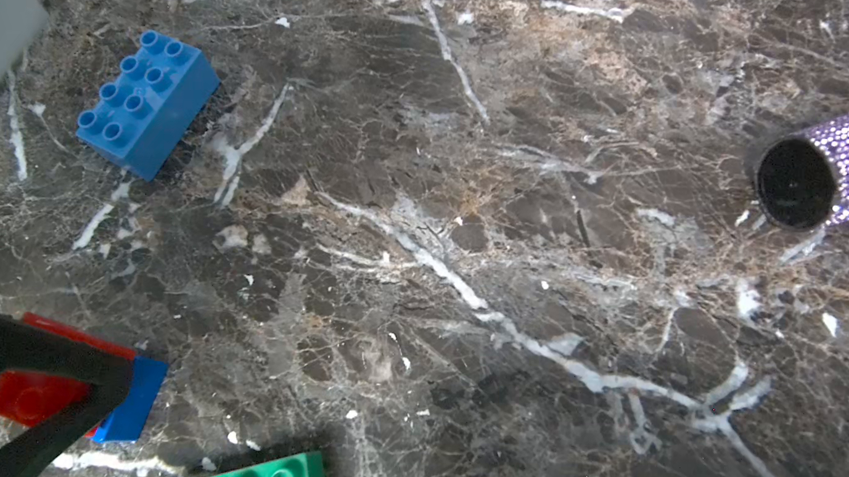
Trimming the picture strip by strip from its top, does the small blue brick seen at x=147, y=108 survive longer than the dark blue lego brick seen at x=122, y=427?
No.
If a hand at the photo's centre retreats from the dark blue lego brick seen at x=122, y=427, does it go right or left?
Right.
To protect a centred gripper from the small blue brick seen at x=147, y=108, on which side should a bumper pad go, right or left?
Left.
